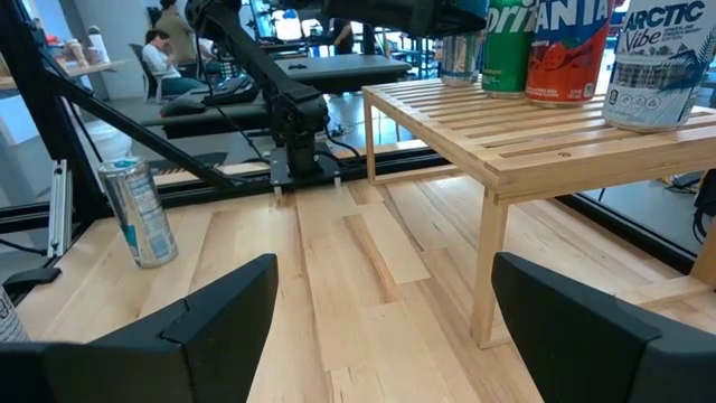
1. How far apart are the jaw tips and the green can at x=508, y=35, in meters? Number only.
0.385
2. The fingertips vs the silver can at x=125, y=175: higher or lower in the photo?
lower
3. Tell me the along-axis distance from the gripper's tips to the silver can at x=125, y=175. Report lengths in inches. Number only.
11.7
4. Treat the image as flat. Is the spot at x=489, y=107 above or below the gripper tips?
above
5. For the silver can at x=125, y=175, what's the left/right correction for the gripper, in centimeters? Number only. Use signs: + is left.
+27.0
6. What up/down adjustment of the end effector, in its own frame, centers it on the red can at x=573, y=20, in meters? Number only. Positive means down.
-0.097
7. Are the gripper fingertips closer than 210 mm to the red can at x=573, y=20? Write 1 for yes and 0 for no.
0
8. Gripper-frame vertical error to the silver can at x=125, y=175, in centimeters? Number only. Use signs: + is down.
+5.8
